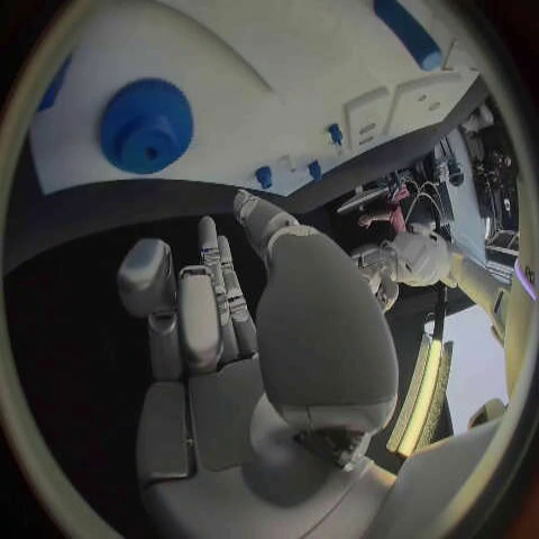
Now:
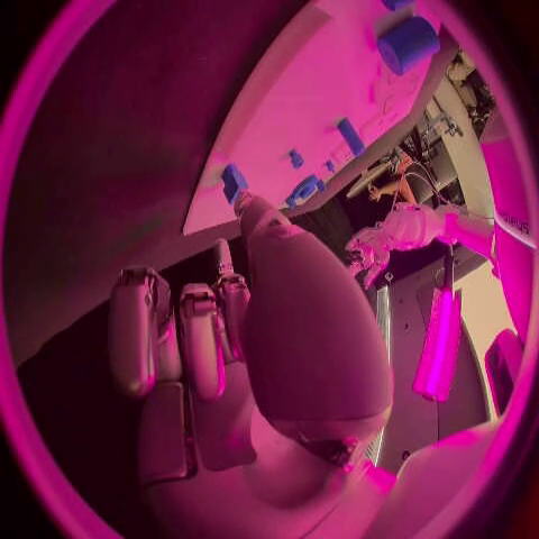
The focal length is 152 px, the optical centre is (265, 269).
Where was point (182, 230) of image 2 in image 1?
[49, 185]
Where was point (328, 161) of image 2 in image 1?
[335, 124]
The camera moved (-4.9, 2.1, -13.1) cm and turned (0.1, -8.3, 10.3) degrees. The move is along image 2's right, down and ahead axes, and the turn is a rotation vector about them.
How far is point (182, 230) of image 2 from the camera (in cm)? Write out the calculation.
Same point in image 1: (49, 185)
Lens distortion: too large to triangulate
Depth by eye ~ 18.6 cm
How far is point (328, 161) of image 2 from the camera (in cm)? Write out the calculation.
Same point in image 1: (335, 124)
Lens distortion: too large to triangulate
Depth by eye ~ 25.6 cm
